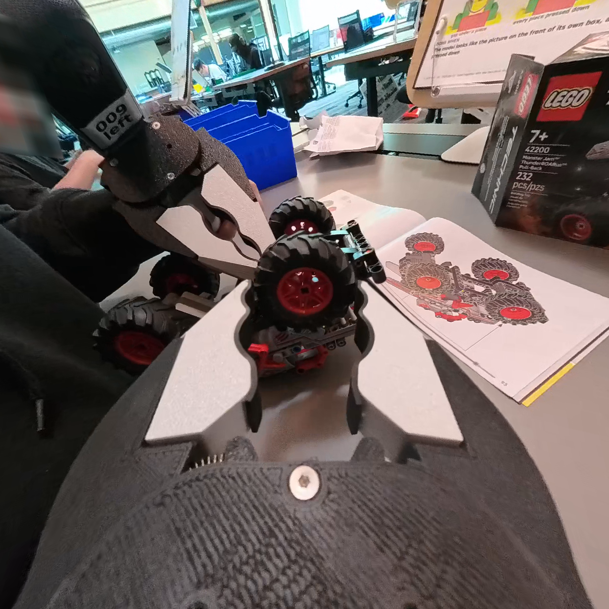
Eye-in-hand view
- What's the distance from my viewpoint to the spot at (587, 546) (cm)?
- 12.2 cm.
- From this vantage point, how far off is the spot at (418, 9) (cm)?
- The spot at (418, 9) sits about 135.6 cm away.
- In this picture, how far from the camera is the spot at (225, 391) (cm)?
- Looks like 7.2 cm.
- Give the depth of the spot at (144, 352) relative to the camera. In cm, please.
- It's 16.7 cm away.
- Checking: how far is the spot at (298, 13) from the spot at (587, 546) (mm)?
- 7284 mm or so.
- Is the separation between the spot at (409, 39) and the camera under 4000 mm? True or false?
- True
